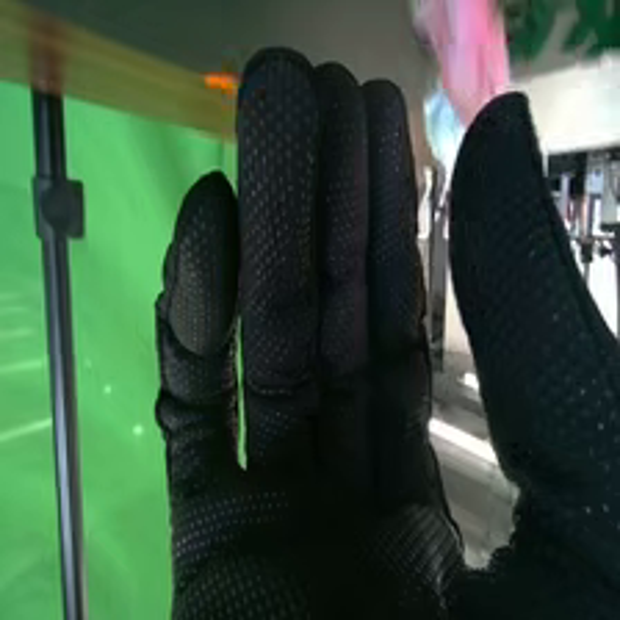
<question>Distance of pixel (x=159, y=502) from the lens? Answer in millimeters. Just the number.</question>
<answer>1035</answer>
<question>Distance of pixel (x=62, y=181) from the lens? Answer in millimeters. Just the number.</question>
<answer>269</answer>
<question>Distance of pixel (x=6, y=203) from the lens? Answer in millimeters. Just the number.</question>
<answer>779</answer>
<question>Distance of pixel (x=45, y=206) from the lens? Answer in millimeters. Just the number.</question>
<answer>263</answer>
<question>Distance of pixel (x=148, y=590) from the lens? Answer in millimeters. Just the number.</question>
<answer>1010</answer>
